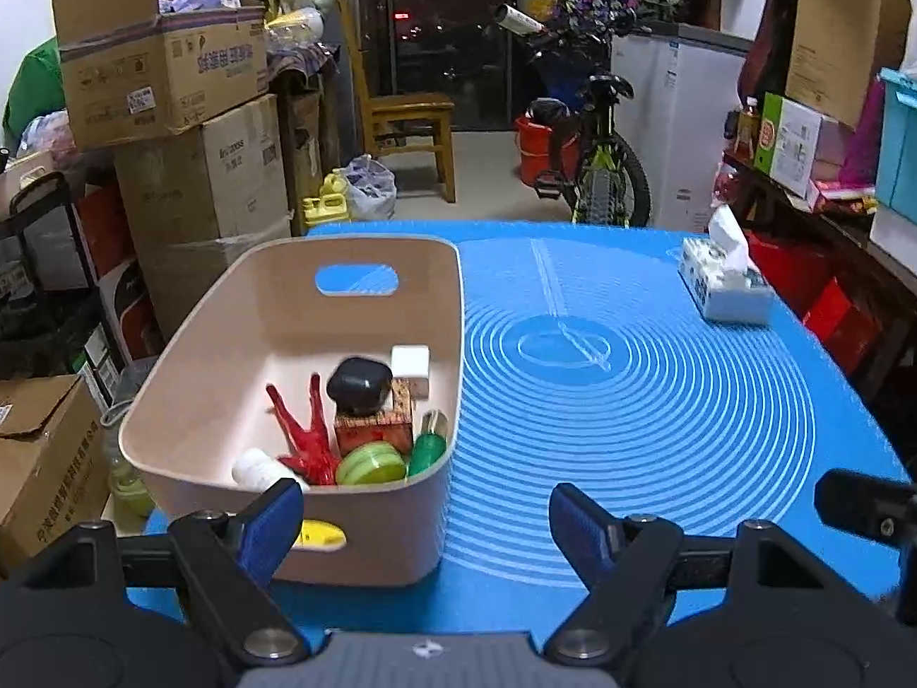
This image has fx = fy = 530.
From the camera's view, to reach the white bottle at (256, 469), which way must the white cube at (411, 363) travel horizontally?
left
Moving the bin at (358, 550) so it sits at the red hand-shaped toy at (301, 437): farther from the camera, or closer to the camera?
farther
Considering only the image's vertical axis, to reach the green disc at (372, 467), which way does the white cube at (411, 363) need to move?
down
